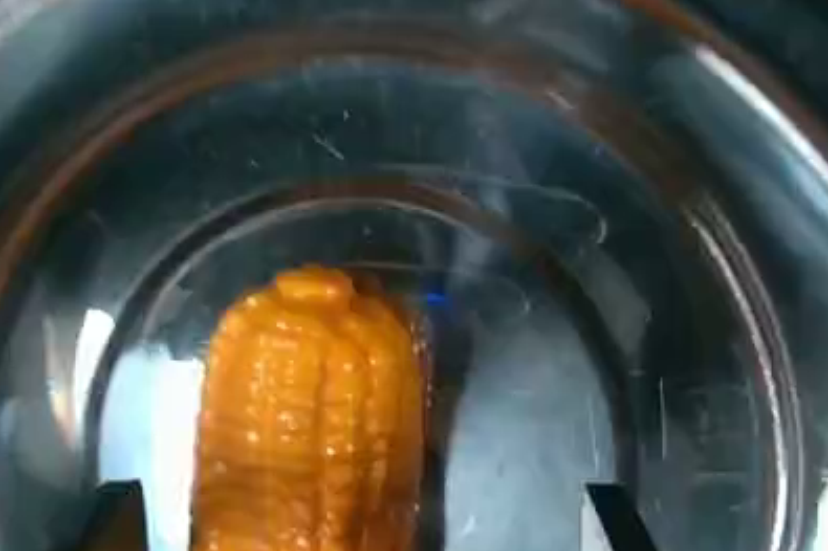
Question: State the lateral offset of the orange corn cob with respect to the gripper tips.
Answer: left: 11 mm

